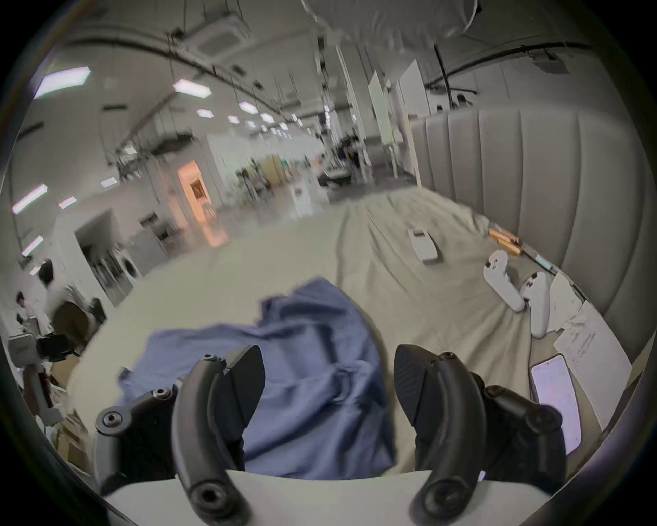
**Please tell me the depth of the spot at (467,164) as seen from the camera. In cm, please. No need to be exact. Write numbers in words.**
Forty-seven centimetres

**Please tell me the depth of the spot at (390,313) as seen from the camera. In cm, please. No need to be exact. Write numbers in words.**
Thirty-three centimetres

**Please tell me the depth of the spot at (334,229) as seen from the camera. In cm, please. No need to be exact. Write numbers in words.**
Seventy-one centimetres

**Please tell me the depth of the spot at (366,284) as seen from the camera. In cm, please. No need to be exact. Write numbers in words.**
Forty-one centimetres

**Please tell me the depth of the spot at (367,328) as seen from the camera. In cm, please. No need to be exact. Write numbers in words.**
Twenty-nine centimetres

